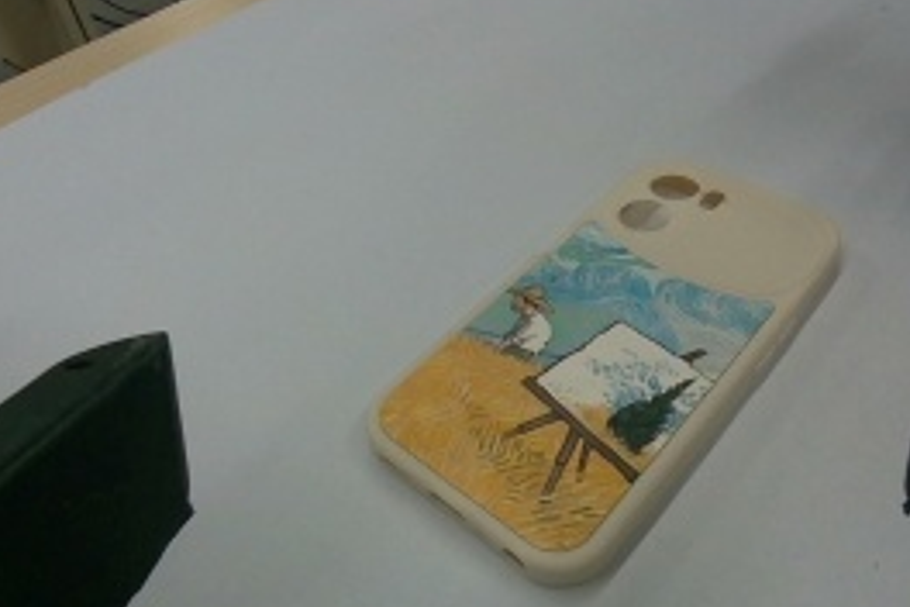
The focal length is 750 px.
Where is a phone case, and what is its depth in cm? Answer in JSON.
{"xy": [553, 415], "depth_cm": 21.3}
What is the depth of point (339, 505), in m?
0.208
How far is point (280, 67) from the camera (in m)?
0.397
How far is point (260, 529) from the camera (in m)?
0.203
